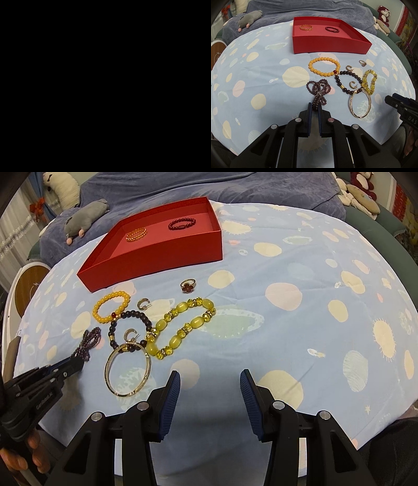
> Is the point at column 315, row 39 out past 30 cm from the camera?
No
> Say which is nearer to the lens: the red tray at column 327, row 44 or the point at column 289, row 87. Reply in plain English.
From the camera's viewpoint, the closer of the red tray at column 327, row 44 and the point at column 289, row 87 is the point at column 289, row 87.
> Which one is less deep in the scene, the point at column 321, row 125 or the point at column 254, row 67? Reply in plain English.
Of the point at column 321, row 125 and the point at column 254, row 67, the shallower in depth is the point at column 321, row 125.
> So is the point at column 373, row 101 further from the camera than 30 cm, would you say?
No
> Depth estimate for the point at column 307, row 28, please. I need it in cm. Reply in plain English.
In camera coordinates, the point at column 307, row 28 has a depth of 26.2 cm.
